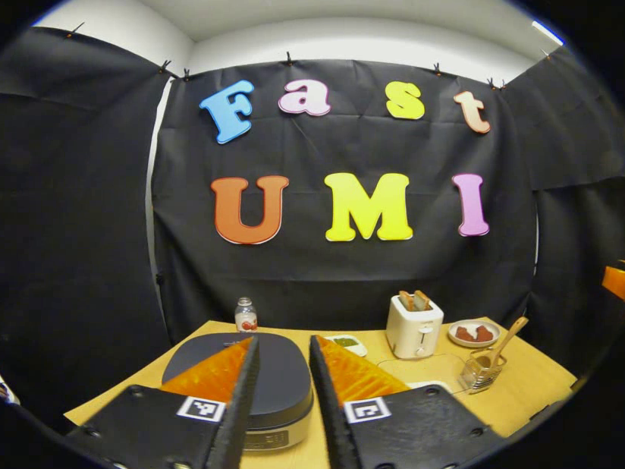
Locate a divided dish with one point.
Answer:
(345, 343)

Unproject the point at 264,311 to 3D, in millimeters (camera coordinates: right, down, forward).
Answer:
(-172, 319, 828)

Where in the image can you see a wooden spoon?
(508, 337)

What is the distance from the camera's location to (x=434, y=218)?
81.2 centimetres

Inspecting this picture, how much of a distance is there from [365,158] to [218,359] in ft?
2.85

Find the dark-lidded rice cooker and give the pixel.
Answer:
(284, 382)

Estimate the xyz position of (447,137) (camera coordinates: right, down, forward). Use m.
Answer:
(0.554, -0.440, 0.801)

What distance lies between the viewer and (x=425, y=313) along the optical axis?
0.53m

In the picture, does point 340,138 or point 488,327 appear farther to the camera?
point 340,138

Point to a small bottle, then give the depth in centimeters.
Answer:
(245, 314), 59.6 centimeters

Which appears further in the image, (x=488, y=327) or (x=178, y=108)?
(x=178, y=108)

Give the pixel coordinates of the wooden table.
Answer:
(531, 382)

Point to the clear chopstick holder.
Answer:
[478, 371]

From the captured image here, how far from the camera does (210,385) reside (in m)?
0.07

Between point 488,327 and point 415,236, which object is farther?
point 415,236

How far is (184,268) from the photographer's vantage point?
2.770 ft

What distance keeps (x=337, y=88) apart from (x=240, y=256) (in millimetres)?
869

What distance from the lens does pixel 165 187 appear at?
0.82 m

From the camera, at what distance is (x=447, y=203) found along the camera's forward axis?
2.642 ft

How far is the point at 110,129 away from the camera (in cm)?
57.4

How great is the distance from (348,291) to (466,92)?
116.6cm

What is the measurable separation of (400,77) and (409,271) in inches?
37.35

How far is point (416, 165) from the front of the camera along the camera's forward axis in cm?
82.9
